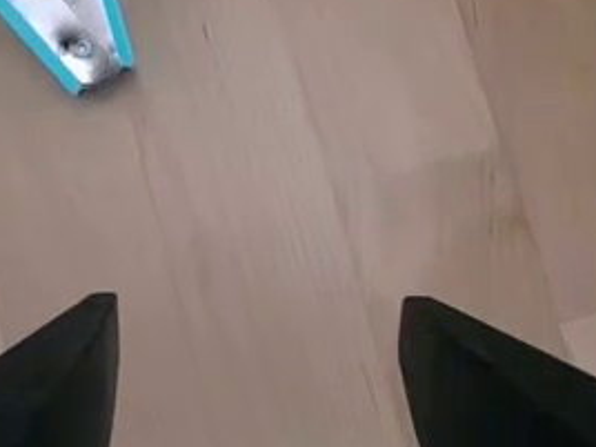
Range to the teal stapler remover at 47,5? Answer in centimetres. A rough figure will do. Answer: 17 cm
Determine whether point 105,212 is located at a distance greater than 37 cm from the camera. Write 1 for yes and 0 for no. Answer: 0
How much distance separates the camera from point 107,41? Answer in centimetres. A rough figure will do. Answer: 18 cm
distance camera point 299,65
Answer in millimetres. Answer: 196 mm
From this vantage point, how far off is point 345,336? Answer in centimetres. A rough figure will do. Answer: 19 cm
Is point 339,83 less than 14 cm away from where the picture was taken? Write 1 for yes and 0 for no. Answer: 0
